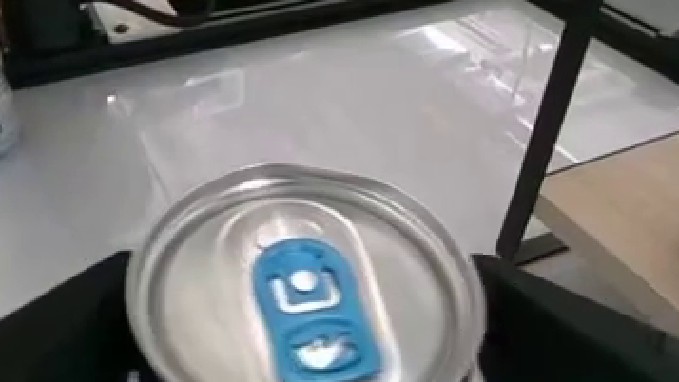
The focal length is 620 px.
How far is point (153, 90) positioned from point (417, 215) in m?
0.308

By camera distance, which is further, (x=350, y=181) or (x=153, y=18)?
(x=153, y=18)

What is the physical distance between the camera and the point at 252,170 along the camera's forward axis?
102 mm

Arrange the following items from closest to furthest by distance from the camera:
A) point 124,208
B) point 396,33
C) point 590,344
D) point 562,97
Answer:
point 590,344, point 562,97, point 124,208, point 396,33

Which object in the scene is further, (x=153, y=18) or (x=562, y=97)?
(x=153, y=18)

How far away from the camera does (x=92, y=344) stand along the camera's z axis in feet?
0.255

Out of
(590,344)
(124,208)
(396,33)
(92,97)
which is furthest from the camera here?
(396,33)

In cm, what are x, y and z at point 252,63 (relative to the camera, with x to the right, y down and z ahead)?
(-5.9, -8.5, 40.4)

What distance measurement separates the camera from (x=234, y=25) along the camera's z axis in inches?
16.27

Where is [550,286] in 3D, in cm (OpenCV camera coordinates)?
(3.1, 1.4, 9.7)

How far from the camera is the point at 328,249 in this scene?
0.095 meters

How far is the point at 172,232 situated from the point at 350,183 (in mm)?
31

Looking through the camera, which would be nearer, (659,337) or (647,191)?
(659,337)

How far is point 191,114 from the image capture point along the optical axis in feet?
1.168

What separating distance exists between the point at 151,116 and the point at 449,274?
0.956ft

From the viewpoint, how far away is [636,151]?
27.9cm

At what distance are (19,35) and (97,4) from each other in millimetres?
65

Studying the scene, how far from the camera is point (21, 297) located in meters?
0.246

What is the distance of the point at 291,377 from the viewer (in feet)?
0.260

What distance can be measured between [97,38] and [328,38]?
0.159m

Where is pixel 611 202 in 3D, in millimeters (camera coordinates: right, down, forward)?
(103, 4, 254)

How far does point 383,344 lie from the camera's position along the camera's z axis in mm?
87

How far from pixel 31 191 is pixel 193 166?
0.275 ft
